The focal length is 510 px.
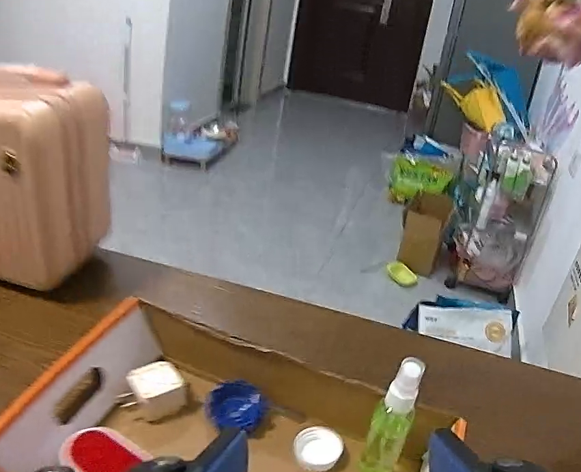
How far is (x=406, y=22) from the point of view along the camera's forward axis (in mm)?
4221

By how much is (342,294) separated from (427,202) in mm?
638

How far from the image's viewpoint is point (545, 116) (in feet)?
7.02

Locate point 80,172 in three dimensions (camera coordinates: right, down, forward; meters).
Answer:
(-0.246, -0.081, 0.558)

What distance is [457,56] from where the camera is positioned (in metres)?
2.66

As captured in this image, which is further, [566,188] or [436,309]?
[566,188]

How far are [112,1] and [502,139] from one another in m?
2.19

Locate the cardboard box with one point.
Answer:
[66,373]

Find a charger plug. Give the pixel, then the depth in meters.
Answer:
[156, 390], 0.433 meters

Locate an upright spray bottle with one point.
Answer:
[392,421]

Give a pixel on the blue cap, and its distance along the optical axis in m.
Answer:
[238,405], 0.447 m

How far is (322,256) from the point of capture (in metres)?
2.22

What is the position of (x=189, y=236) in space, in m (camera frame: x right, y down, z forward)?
(-0.455, -0.005, 2.269)

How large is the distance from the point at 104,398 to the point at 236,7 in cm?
353.9

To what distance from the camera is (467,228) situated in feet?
6.78

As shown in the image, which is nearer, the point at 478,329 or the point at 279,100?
the point at 478,329

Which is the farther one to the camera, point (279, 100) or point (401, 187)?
point (279, 100)

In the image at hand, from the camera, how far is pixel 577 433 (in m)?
0.47

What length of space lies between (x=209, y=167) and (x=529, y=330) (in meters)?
2.01

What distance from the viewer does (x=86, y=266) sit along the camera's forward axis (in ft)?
2.13

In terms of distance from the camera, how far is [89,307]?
0.58 meters
